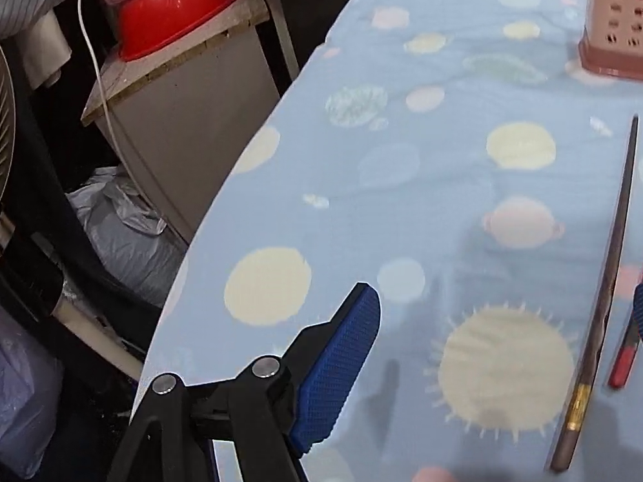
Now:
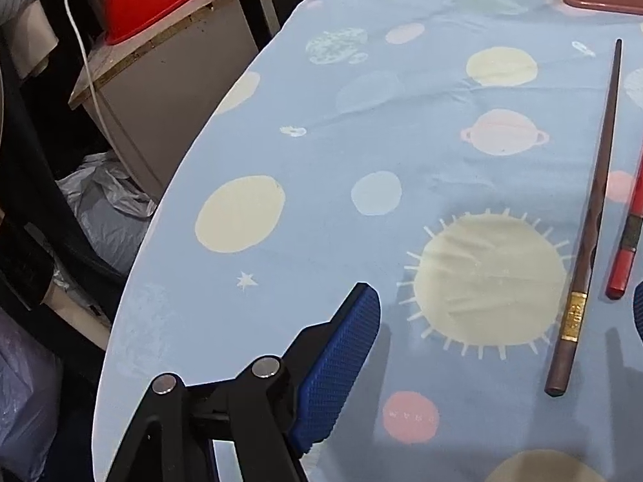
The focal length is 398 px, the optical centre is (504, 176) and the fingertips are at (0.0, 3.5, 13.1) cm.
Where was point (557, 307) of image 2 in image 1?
[564, 396]
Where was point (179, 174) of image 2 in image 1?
[203, 232]
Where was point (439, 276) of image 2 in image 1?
[461, 365]
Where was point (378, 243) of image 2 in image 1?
[403, 328]
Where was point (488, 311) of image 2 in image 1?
[504, 399]
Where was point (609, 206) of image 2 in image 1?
[616, 304]
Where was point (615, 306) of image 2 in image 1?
[616, 396]
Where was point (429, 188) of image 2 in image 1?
[451, 278]
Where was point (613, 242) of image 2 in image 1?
[618, 338]
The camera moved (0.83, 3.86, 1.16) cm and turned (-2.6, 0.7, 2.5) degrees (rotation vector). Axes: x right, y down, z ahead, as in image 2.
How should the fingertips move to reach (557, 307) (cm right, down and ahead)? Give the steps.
In image 1: (564, 396)
Lens distortion: too large to triangulate
Depth: about 14.9 cm
Right of the camera: about 2.1 cm
Down from the camera: about 5.1 cm
Offset = (right, down, depth) - fingertips = (2.1, 5.1, 14.9) - (0.0, 3.5, 13.1) = (2.1, 1.6, 1.8) cm
Is that point where the fingertips would close? no
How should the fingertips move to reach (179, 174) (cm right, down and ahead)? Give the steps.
In image 1: (203, 232)
Lens distortion: too large to triangulate
Depth: about 19.2 cm
Right of the camera: about -20.8 cm
Down from the camera: about -0.1 cm
Offset = (right, down, depth) - fingertips = (-20.8, -0.1, 19.2) - (0.0, 3.5, 13.1) = (-20.8, -3.6, 6.1) cm
Is that point where the fingertips would close? no
